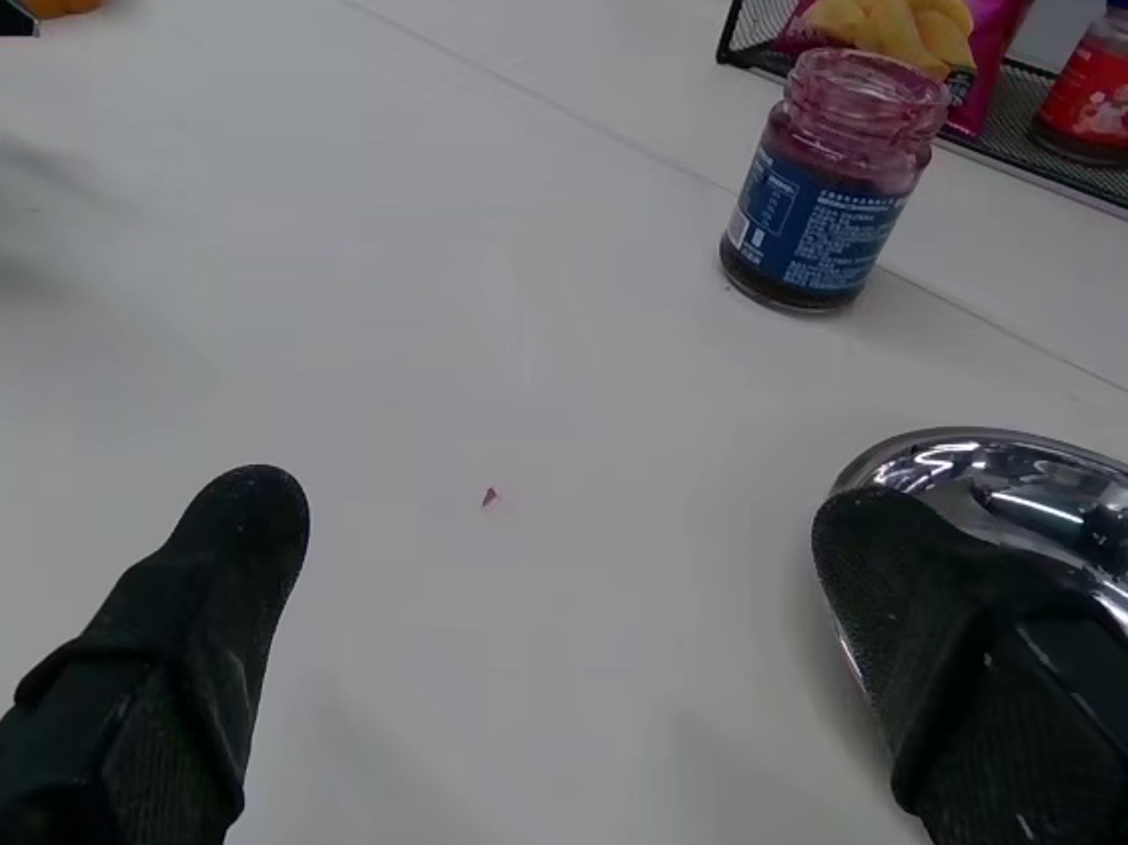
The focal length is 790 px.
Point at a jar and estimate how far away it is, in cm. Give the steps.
Location: (844, 147)
Edge pixels: (760, 147), (898, 216)
Span in the image = √((898 − 760)² + (216 − 147)²) = 154 px
Real span ≈ 5.4 cm
Depth = focal length × real span / span in the image = 790 × 5.4 / 154 = 27.7 cm
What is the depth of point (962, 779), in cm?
7.4
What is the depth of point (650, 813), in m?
0.161
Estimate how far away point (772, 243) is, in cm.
28.0
